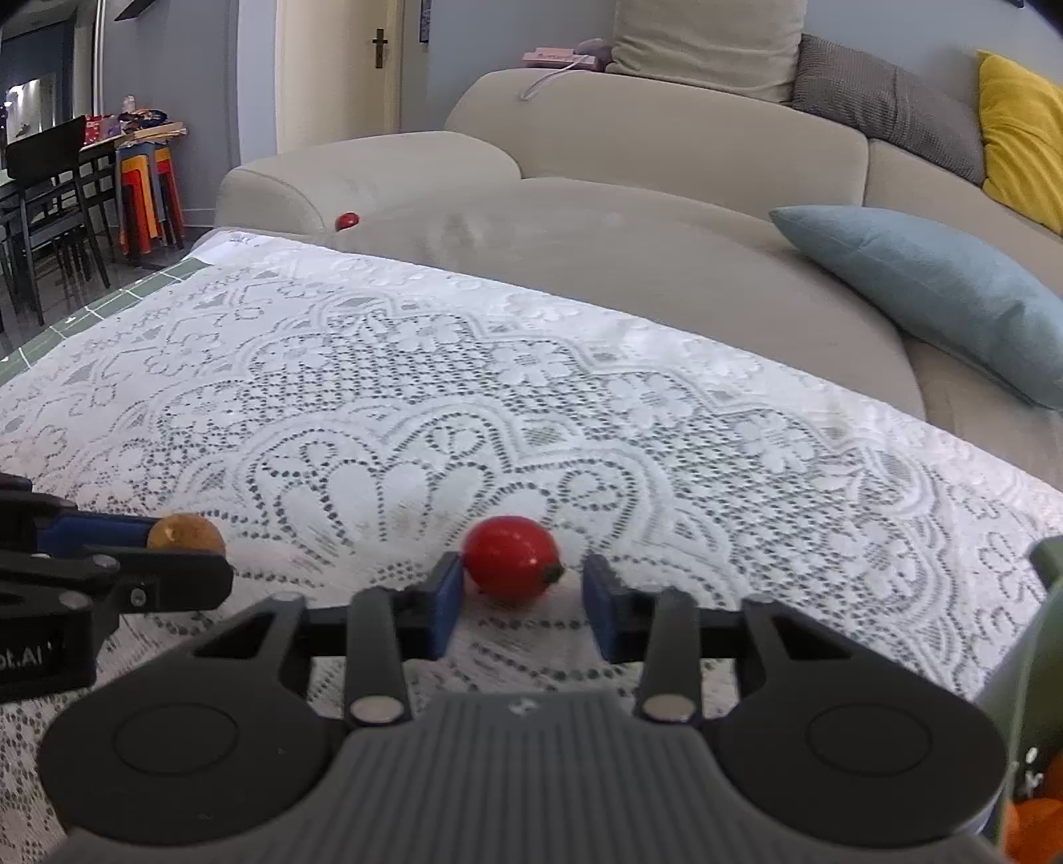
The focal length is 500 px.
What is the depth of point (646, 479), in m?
0.221
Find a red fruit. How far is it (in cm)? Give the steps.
Pixel: (511, 556)
Opposite edges: (486, 519), (537, 595)
Size in pixels = sqrt((537 - 486)^2 + (595 - 519)^2) = 92 px
True size ≈ 2.7 cm
Depth = focal length * true size / size in pixels = 500 * 2.7 / 92 = 14.7 cm
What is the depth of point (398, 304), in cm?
35.8
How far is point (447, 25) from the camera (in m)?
1.079
